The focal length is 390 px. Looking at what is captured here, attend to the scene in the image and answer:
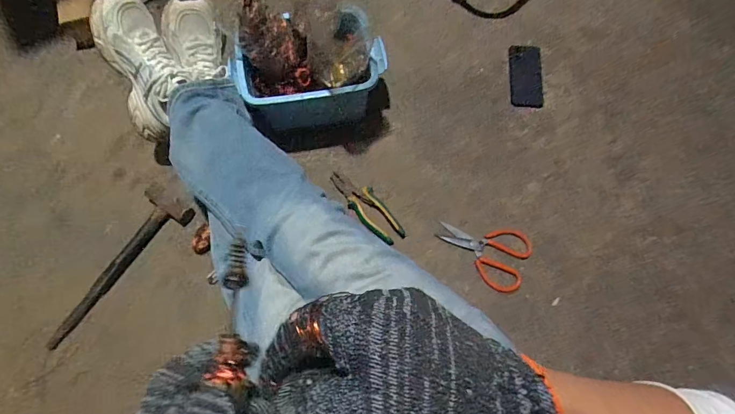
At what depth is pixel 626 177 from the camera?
815 mm

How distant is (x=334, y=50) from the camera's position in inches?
29.11

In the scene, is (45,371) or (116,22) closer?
(116,22)

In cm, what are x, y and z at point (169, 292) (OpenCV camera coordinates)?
(-39.9, 17.2, 78.9)

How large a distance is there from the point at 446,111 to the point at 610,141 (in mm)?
341

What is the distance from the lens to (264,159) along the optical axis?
0.634 metres

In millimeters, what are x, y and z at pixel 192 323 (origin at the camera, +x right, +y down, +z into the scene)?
(-350, 232, 781)

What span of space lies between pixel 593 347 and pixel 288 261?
1.897 feet

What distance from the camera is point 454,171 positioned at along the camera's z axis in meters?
0.828

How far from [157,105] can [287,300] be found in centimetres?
43.9

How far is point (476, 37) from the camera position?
0.900 meters

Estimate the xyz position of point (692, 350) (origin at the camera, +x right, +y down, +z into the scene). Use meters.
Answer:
(0.531, 0.234, 0.639)

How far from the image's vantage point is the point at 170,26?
0.712 meters

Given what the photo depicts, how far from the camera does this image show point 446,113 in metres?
0.875

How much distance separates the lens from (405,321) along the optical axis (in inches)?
7.08

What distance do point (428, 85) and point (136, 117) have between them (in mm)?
607

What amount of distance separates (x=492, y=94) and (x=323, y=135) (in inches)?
15.11

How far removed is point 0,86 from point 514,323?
1230 millimetres

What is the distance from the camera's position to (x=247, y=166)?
0.632 m

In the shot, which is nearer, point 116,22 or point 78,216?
point 116,22
